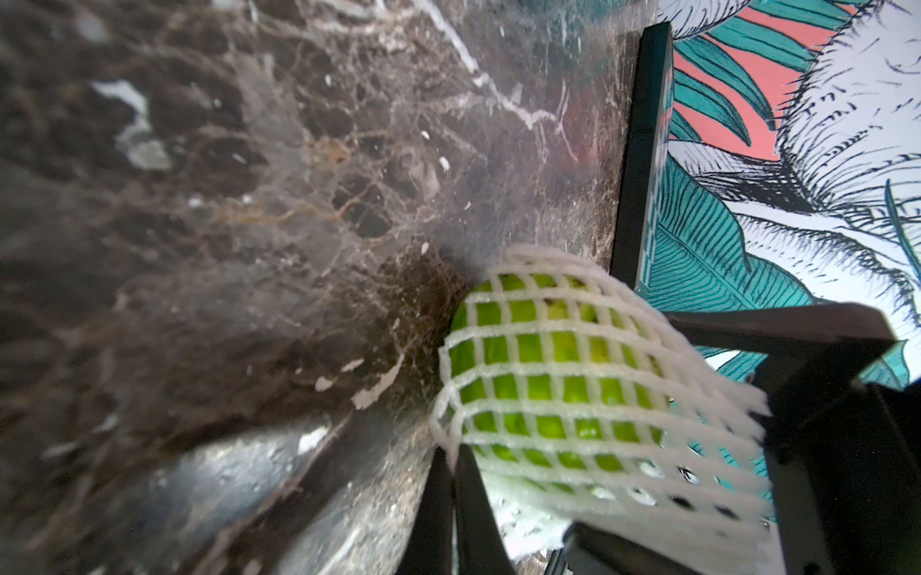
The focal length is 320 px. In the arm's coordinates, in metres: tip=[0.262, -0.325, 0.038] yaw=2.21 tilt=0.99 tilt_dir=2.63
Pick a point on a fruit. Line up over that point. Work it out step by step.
Fruit: pixel (557, 379)
Where the gripper would land: (398, 434)
Offset right in the picture ≈ 0.012 m
Offset up in the picture ≈ 0.026 m
Picture right, in the arm's axes = (cos(yaw), sin(yaw)) = (cos(2.21), sin(2.21)) = (-0.597, 0.803)
Picture up, in the arm's axes = (-sin(yaw), cos(yaw)) = (-0.803, -0.597)
Move = offset right * picture right + offset up * picture up = 0.012 * (-0.597, 0.803) + 0.026 * (-0.803, -0.597) = (-0.028, -0.006) m
Goal = tip + move = (0.262, -0.325) + (-0.028, -0.006) = (0.234, -0.331) m
Distance to move = sqrt((-0.028)^2 + (-0.006)^2) = 0.029 m
Lined up before moving (within 0.02 m)? 0.029 >= 0.02, so no
